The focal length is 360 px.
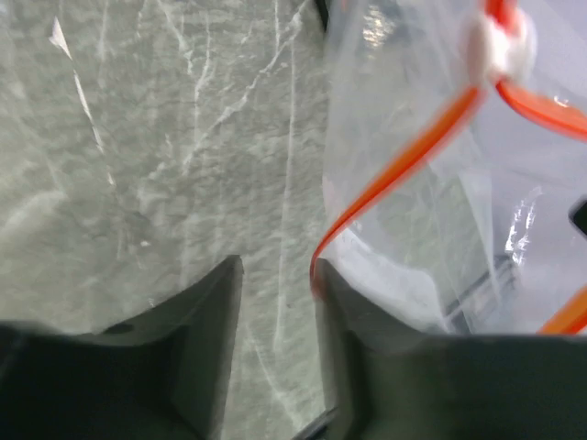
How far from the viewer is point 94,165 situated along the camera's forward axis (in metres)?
0.269

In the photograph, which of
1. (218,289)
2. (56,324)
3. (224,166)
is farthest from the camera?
(224,166)

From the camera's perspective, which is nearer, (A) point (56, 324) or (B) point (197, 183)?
(A) point (56, 324)

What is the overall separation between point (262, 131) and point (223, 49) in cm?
8.3

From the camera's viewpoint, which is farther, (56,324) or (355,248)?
(355,248)

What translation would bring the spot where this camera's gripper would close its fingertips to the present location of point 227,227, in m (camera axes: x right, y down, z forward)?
(-0.054, -0.013, 0.188)

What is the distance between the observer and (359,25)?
1.454 ft

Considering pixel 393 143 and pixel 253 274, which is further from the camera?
pixel 393 143

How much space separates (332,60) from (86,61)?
0.856 ft

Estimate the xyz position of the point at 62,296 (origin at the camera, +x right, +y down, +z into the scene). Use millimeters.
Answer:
(-166, 54, 258)

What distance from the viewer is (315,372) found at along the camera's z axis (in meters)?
0.405

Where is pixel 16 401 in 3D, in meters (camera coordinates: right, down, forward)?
(-0.027, 0.017, 0.034)

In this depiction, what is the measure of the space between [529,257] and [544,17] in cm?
41.2

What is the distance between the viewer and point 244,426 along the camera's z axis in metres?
0.349

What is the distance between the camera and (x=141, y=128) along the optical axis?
11.41 inches

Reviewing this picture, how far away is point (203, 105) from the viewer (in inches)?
12.68

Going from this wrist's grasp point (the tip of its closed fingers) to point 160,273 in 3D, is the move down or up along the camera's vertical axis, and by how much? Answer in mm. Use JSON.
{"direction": "down", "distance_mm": 25}

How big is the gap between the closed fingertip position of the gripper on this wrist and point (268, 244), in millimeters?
216

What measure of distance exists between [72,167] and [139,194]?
0.051 metres

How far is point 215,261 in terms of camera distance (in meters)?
0.330

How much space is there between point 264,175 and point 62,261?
0.621ft

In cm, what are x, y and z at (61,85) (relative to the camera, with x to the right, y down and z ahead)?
(-16.6, -9.9, 25.6)

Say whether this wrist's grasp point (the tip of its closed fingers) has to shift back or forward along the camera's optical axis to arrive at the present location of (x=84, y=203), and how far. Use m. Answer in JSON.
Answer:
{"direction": "forward", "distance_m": 0.116}

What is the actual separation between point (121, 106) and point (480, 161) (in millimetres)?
593

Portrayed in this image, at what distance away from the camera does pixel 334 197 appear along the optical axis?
0.420 metres

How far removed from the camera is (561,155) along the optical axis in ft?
1.934

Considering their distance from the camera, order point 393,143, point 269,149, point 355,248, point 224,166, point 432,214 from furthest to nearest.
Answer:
point 432,214 > point 393,143 > point 355,248 > point 269,149 > point 224,166
